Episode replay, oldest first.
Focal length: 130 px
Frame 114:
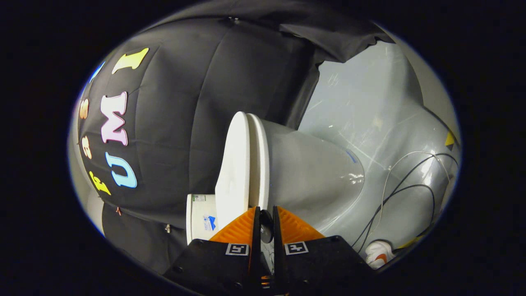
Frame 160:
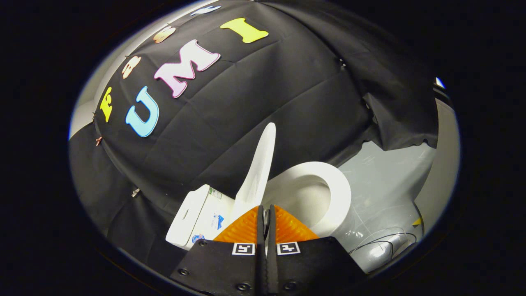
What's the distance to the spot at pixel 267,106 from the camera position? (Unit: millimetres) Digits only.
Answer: 172
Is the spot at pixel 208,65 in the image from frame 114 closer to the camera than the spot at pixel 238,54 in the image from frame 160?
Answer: nope
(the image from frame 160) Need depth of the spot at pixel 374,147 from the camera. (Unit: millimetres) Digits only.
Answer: 247
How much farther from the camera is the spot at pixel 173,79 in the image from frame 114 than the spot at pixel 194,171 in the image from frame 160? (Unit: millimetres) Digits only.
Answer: 194
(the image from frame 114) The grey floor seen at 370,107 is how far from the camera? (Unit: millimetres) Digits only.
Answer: 203
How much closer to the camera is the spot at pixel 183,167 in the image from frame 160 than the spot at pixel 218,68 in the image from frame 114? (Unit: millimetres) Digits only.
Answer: 238
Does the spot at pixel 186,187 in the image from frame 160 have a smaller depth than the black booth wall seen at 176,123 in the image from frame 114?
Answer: yep
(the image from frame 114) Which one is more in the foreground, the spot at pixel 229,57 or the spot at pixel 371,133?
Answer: spot at pixel 371,133
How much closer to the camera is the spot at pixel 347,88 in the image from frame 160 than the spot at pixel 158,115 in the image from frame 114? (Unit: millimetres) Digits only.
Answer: 230
